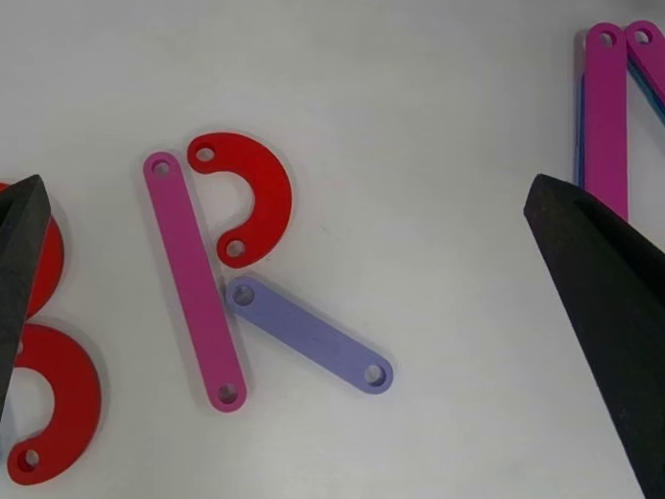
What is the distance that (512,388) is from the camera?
1.014 ft

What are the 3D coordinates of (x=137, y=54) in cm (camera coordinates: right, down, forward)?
(-10.4, -10.4, 31.5)

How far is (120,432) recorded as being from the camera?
0.277 m

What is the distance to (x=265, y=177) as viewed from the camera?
0.307m

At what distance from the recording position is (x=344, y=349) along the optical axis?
0.296 m

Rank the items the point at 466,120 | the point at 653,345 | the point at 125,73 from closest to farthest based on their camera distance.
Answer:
the point at 653,345, the point at 125,73, the point at 466,120

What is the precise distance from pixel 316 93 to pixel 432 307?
12.4cm

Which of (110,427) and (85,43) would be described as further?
(85,43)

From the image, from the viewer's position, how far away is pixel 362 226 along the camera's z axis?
314 millimetres

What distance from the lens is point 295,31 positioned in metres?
0.330

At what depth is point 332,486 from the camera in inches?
11.32

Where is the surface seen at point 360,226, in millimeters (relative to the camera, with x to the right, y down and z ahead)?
(13, -12, 314)

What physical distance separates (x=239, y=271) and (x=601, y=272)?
216 millimetres

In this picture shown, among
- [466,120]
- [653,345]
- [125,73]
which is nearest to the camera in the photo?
[653,345]

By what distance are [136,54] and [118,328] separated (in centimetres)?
14.5

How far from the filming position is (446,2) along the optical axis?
1.137 feet

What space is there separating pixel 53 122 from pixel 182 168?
0.073 metres

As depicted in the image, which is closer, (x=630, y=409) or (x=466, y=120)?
(x=630, y=409)

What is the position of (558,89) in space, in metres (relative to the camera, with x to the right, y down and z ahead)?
(0.118, -0.085, 0.345)

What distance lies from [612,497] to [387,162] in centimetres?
18.6

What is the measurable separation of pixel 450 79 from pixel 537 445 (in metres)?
0.187

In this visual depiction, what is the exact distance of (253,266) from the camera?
302 millimetres

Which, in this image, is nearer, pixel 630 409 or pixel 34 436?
pixel 630 409
